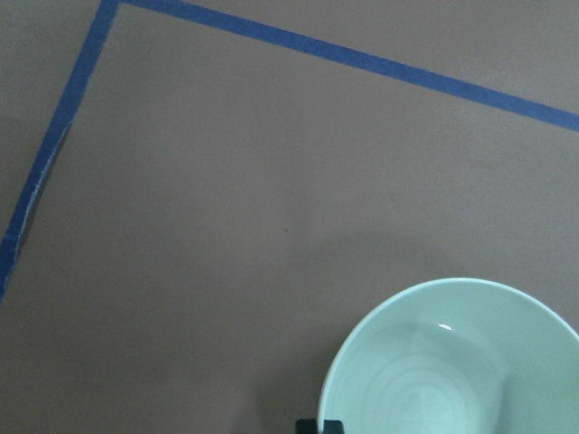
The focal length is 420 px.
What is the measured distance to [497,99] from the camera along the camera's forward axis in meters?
0.253

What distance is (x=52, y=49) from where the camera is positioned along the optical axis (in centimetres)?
23.2

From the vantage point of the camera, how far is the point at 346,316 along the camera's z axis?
221mm

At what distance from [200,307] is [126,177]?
0.261ft

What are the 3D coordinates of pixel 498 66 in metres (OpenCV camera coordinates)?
(0.128, -0.094, 0.257)

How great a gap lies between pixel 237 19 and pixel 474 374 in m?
0.234

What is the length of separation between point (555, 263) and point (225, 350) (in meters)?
0.189

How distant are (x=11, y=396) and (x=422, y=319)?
20.2cm

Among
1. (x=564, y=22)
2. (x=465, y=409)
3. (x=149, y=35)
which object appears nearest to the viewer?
(x=465, y=409)

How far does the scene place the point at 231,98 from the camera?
236mm

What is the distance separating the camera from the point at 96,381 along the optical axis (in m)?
0.204

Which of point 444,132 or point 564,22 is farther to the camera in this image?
point 564,22

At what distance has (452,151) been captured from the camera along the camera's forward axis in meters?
0.244

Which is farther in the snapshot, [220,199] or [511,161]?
[511,161]

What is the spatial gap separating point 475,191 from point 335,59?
0.366 feet

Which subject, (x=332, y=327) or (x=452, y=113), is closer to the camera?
(x=332, y=327)

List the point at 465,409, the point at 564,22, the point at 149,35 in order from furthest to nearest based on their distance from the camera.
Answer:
1. the point at 564,22
2. the point at 149,35
3. the point at 465,409

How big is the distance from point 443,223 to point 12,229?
0.229 m

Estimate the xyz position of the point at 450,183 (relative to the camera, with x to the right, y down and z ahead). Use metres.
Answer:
(0.092, -0.020, 0.240)

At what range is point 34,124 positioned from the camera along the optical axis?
0.224 metres

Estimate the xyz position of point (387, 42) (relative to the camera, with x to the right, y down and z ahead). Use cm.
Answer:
(5.9, -10.6, 25.2)

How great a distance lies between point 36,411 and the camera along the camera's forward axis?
199 millimetres

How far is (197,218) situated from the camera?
222 millimetres
